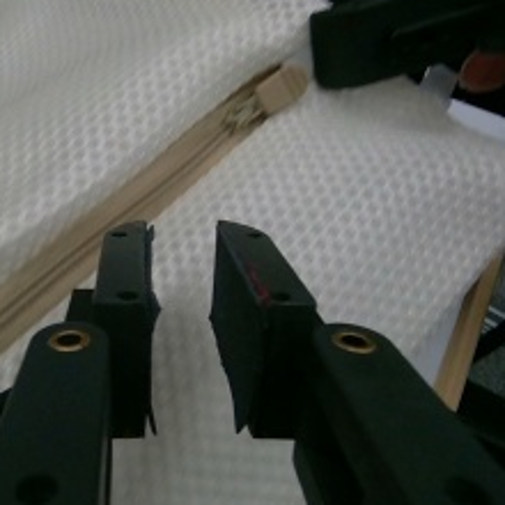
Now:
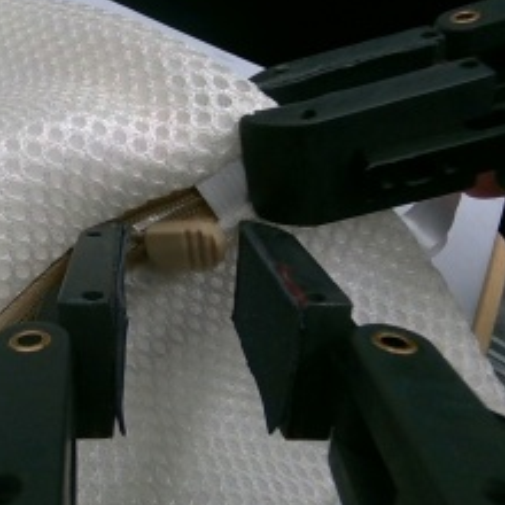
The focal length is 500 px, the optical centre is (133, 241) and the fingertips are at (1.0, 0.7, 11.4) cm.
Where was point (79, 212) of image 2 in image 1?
[192, 101]
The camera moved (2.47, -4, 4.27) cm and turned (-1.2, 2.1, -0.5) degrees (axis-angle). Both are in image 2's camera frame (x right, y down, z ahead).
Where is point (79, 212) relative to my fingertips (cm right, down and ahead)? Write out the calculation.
Same point in image 1: (192, 101)
Lens distortion: small
Corrected for the turn = (192, 101) rotated by (1.2, -2.1, 0.5) degrees = (175, 91)
Parallax in y = 91 − 212 = -121 px
Pixels from centre = 91 − 241 = -150 px
Depth = (focal length × move down − pixels from centre × move ahead) / parallax = (500 × (-4) − (-150) × 4.27) / (-121) = (-2000 − (-640.5)) / (-121) = -1359.5 / (-121) = 11.2 cm
Right of the camera = (x − centre x) × depth / focal length = (79 − 133) × 11.2 / 500 = -1.2 cm
Down from the camera = (y − centre y) × depth / focal length = (212 − 241) × 11.2 / 500 = -0.6 cm
Offset = (right, down, depth) − fingertips = (-1.2, -0.6, 11.2) − (1.0, 0.7, 11.4) = (-2.2, -1.3, -0.2) cm
Between the fingers? maybe
